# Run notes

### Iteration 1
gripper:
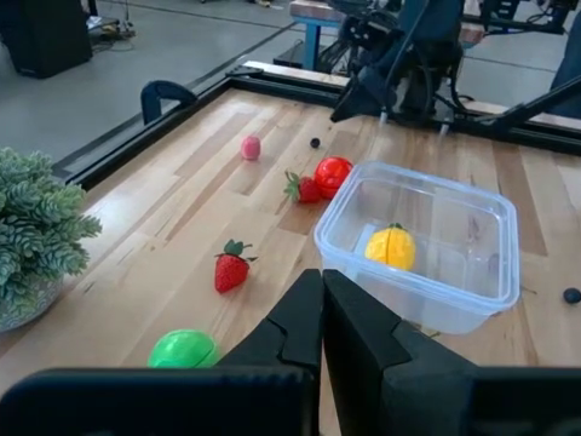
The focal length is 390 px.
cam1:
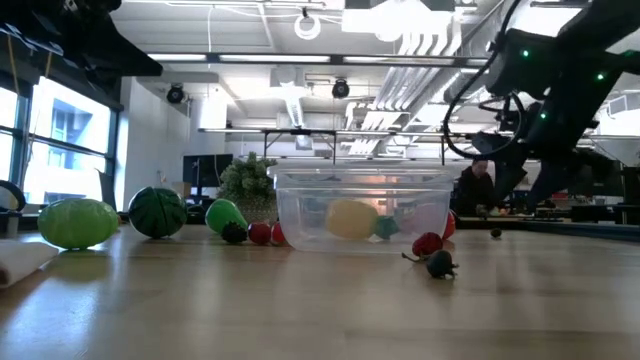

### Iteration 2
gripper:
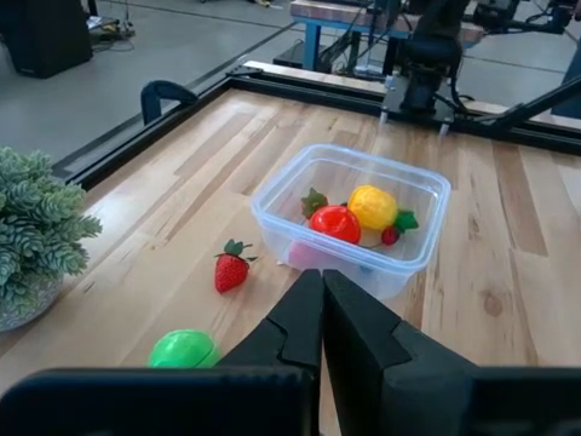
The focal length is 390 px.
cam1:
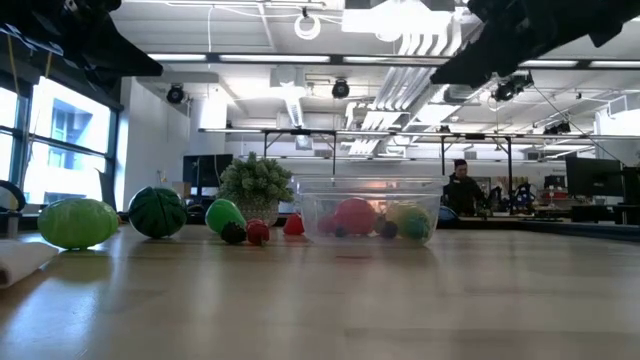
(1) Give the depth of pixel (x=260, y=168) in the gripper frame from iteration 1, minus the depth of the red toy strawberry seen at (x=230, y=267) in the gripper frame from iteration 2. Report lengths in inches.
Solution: 7.4 in
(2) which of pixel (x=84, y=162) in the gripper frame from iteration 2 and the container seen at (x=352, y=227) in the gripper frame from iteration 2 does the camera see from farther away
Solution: pixel (x=84, y=162) in the gripper frame from iteration 2
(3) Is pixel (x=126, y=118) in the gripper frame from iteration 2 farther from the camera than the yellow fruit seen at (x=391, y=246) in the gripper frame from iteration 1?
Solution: yep
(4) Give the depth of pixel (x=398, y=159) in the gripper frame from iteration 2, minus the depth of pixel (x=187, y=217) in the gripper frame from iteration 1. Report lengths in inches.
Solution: 5.9 in
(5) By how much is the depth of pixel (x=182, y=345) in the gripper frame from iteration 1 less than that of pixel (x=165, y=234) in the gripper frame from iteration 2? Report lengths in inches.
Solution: 6.2 in
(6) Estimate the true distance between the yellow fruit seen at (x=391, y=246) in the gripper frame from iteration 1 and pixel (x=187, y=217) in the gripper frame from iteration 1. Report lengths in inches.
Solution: 9.2 in
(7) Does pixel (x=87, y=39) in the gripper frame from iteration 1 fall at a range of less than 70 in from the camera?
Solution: nope
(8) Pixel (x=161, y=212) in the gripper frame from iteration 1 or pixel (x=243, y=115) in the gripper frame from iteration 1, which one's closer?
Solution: pixel (x=161, y=212) in the gripper frame from iteration 1
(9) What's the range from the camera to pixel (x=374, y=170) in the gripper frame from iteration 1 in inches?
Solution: 17.8 in
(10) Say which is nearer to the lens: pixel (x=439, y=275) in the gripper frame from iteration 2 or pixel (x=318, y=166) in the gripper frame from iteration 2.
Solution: pixel (x=439, y=275) in the gripper frame from iteration 2
